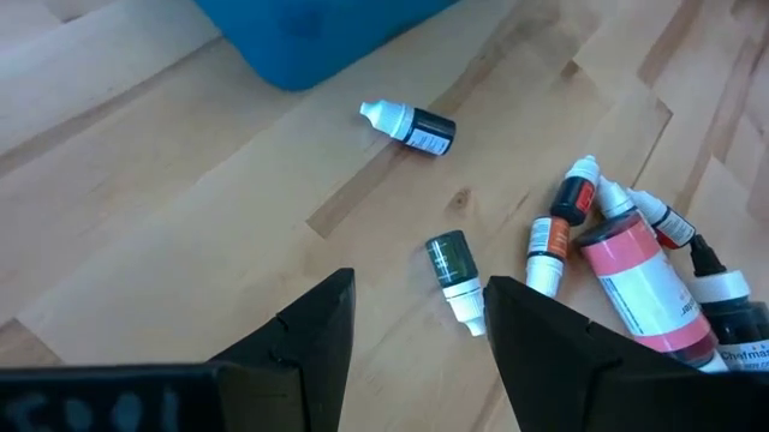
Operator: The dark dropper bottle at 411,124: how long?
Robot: roughly 0.049 meters
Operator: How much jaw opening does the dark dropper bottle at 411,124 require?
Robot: roughly 0.018 meters
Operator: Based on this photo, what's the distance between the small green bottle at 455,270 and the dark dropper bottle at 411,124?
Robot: roughly 0.074 meters
